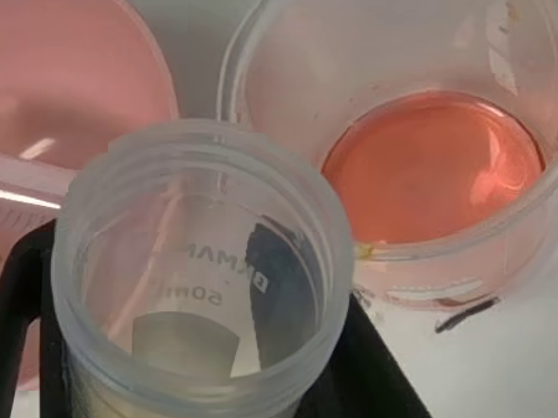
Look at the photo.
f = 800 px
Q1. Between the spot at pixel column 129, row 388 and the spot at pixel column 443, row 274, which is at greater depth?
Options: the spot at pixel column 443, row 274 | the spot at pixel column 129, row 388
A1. the spot at pixel column 443, row 274

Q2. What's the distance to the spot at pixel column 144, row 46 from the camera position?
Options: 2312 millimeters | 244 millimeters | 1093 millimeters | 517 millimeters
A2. 244 millimeters

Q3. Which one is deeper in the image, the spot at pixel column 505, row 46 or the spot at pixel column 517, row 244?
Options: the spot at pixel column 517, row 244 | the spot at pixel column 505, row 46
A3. the spot at pixel column 517, row 244

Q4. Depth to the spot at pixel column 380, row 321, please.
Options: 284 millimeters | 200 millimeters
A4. 284 millimeters

